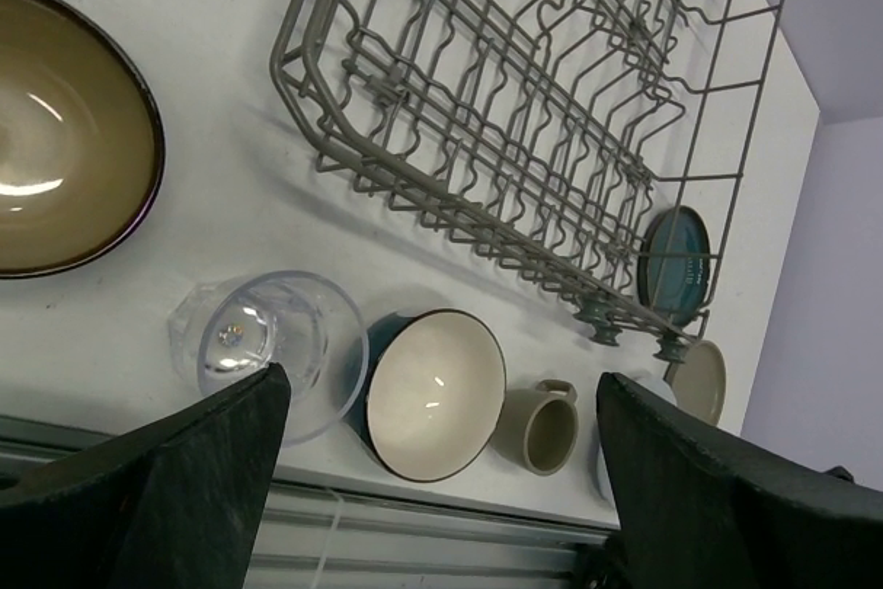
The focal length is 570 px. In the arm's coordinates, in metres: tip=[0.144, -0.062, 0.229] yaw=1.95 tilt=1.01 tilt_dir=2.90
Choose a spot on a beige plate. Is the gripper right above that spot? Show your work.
Beige plate: pixel (82, 141)
Where the gripper would land: (184, 307)
Gap right in the image: about -0.046 m
Gap up in the image: about 0.081 m
Image right, in the arm's axes = (cos(yaw), sin(yaw)) = (cos(1.95), sin(1.95)) = (-0.370, 0.929)
Image up, in the arm's axes = (-sin(yaw), cos(yaw)) = (-0.929, -0.370)
Move = gap right * image right + gap up * image up = -0.046 * (-0.370, 0.929) + 0.081 * (-0.929, -0.370) = (-0.058, -0.073) m
Goal = tip + move = (0.144, -0.062) + (-0.058, -0.073) = (0.086, -0.135) m
Length of the move = sqrt((-0.058)^2 + (-0.073)^2) = 0.093 m
Lined up (within 0.02 m)? 0.093 >= 0.02, so no
